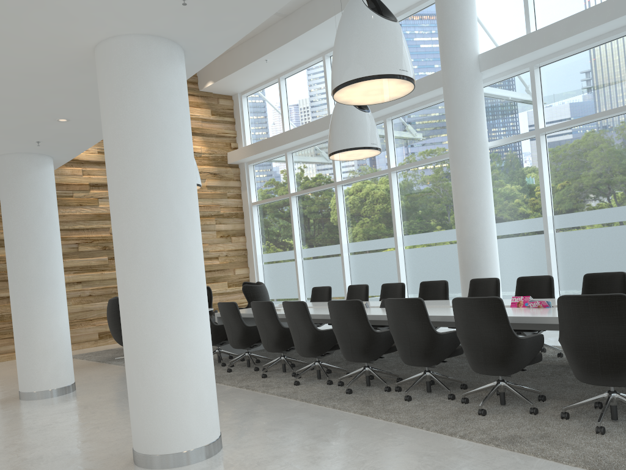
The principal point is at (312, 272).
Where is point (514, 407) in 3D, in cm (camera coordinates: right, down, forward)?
(168, 113, 452)

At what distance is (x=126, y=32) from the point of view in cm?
381

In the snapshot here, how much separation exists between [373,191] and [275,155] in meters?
3.26

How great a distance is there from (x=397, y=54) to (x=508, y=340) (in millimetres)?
2945

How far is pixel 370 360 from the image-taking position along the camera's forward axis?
5.54 m

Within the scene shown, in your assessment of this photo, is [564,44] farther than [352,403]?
Yes

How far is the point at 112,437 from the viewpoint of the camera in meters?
4.81

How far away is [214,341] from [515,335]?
482 centimetres

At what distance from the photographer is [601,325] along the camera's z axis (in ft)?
12.2

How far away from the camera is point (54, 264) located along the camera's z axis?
6.98 meters

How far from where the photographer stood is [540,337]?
4409 millimetres

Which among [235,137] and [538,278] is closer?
[538,278]

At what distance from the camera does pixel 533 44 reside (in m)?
8.26

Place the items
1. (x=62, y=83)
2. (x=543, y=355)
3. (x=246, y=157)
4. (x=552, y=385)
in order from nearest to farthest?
(x=62, y=83) < (x=552, y=385) < (x=543, y=355) < (x=246, y=157)

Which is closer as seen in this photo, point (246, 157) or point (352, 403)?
point (352, 403)

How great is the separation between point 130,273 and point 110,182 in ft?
2.25

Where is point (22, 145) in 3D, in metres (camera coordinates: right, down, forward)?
(-3.47, -1.51, 6.49)

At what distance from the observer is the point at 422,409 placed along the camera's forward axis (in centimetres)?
472

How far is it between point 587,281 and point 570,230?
2705 mm

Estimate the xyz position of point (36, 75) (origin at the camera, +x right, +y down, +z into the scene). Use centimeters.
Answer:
(-225, -161, 443)

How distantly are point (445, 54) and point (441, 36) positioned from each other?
352mm

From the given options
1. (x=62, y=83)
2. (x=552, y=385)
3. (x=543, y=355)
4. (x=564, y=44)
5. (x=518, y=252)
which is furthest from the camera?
(x=518, y=252)

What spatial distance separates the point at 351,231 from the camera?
1230 cm
